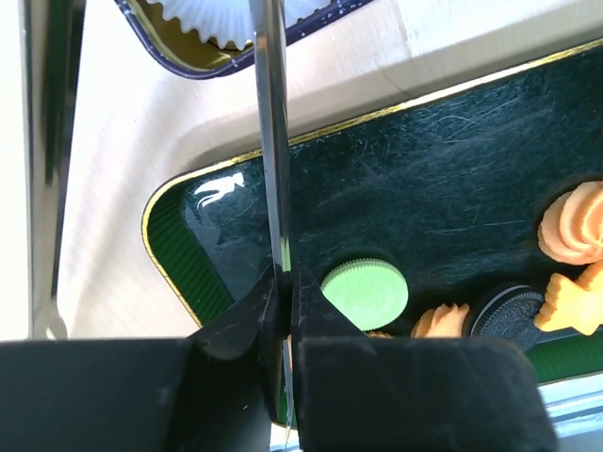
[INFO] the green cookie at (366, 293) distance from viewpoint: 18.1 centimeters
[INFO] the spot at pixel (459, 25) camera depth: 12.9 centimeters
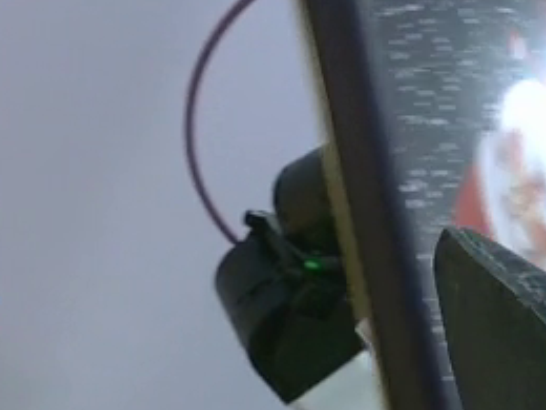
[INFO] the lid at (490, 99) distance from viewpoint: 21.6 centimeters
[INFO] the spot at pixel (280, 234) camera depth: 45.8 centimeters
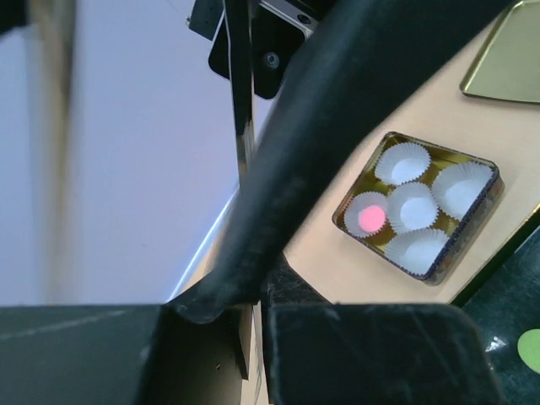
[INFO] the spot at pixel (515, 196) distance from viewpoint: 41.4 centimeters
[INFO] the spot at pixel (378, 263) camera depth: 49.9 centimeters
